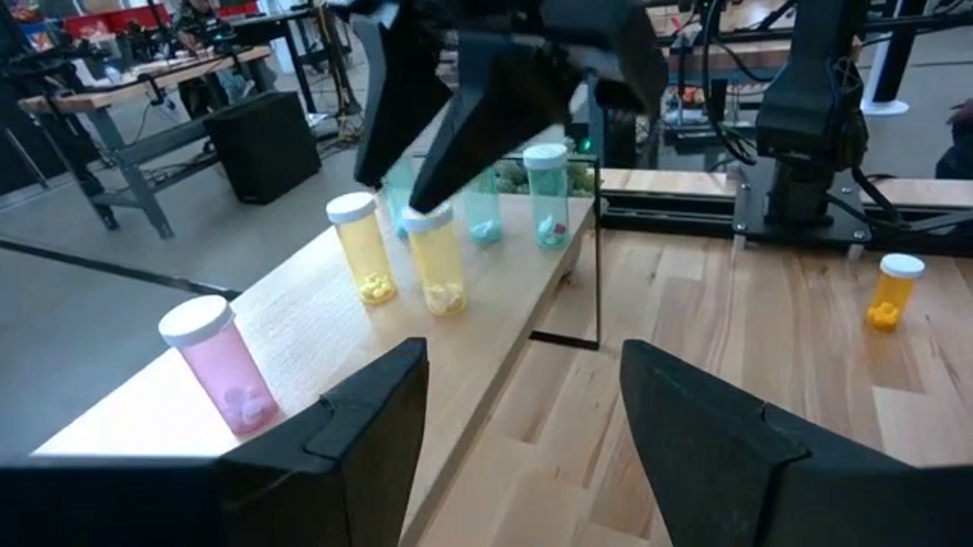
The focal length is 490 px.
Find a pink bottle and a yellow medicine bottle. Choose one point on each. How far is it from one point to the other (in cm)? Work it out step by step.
Pink bottle: pixel (198, 327), depth ≈ 19.1 cm
Yellow medicine bottle: pixel (353, 219), depth ≈ 27.1 cm
Difference across the image ≈ 6.4 cm
Depth difference = 27.1 - 19.1 = 8.0 cm
Straight-line distance = √(difference across the image² + depth difference²) = √(6.4² + 8.0²) = 10.2 cm
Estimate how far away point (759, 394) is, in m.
0.38
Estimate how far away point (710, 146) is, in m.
2.41
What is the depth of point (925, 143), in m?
2.38
